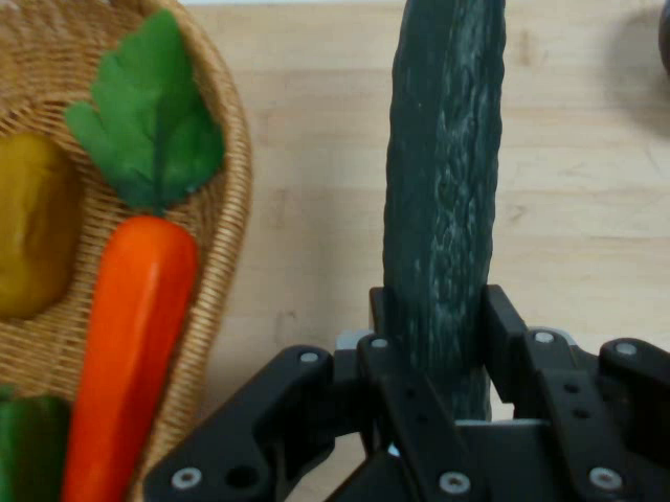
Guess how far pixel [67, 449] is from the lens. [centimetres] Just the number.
30.1
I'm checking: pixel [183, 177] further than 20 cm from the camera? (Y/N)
Y
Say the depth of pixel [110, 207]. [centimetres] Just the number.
35.1
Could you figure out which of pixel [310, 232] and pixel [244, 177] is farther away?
pixel [310, 232]
